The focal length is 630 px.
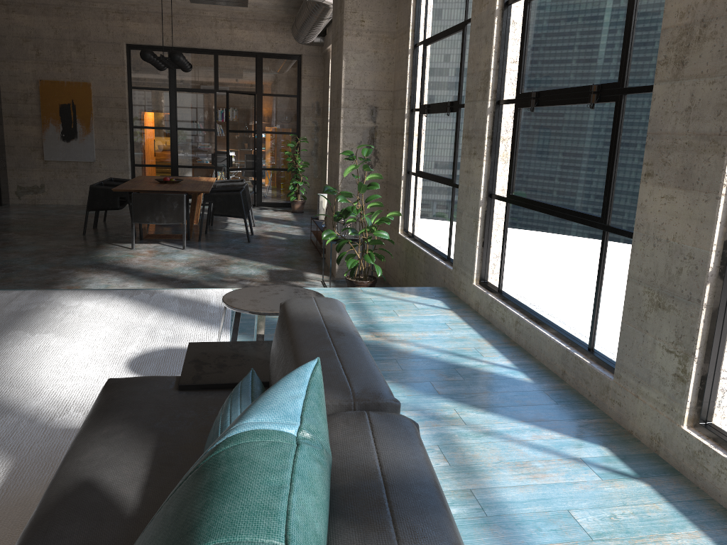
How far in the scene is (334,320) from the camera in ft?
5.80

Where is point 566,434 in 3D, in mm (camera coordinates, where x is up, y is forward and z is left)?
(-682, 2648, -855)

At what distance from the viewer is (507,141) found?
13.5 ft

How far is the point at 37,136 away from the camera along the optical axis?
39.7 feet

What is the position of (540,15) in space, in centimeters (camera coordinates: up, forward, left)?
(149, 364, -103)

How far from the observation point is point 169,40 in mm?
12141

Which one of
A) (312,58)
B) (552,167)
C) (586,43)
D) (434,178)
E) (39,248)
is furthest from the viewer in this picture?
(312,58)

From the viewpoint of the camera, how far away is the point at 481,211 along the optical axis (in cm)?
441

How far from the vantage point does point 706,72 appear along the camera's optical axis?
2243mm

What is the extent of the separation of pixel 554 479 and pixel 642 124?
1.54 meters

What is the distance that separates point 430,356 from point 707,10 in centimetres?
207

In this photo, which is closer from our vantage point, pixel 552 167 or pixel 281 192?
pixel 552 167

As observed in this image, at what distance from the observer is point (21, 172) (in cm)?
1218

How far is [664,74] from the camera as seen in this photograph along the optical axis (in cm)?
247

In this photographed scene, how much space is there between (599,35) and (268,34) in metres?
10.5

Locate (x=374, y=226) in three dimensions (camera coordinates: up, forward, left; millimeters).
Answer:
(455, 6253, -109)

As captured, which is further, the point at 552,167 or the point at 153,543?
the point at 552,167

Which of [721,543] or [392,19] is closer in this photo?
[721,543]

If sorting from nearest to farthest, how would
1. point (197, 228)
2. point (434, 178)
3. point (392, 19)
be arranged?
1. point (434, 178)
2. point (392, 19)
3. point (197, 228)

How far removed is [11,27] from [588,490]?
1299cm

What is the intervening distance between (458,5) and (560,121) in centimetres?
211

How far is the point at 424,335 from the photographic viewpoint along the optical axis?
3.87m

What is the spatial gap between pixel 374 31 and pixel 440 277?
3.04 metres
